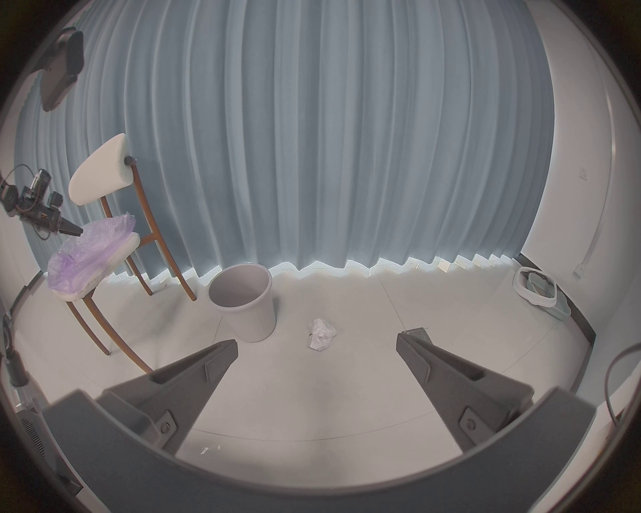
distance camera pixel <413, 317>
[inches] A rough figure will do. Roughly 27 inches from the viewpoint.
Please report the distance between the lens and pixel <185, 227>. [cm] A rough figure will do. Looks like 71 centimeters.
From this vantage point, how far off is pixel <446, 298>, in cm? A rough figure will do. Roughly 75 centimeters.
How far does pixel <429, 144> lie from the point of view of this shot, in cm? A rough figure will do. About 59 centimeters.
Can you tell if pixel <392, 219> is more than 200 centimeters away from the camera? No
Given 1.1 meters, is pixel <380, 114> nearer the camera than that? Yes
